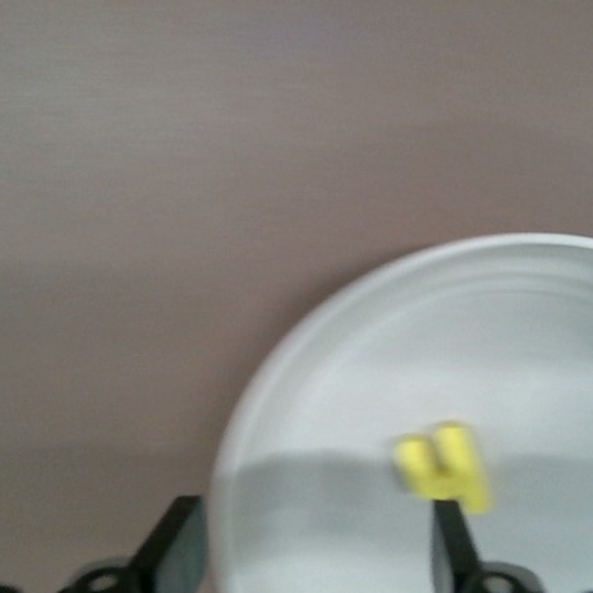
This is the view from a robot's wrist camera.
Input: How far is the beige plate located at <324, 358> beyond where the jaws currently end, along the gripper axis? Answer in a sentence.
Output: The beige plate located at <324, 358> lies ahead of the gripper tips, along the gripper axis, by 3.6 cm.
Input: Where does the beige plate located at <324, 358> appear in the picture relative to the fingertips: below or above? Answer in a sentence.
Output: The beige plate located at <324, 358> appears above the fingertips in the picture.
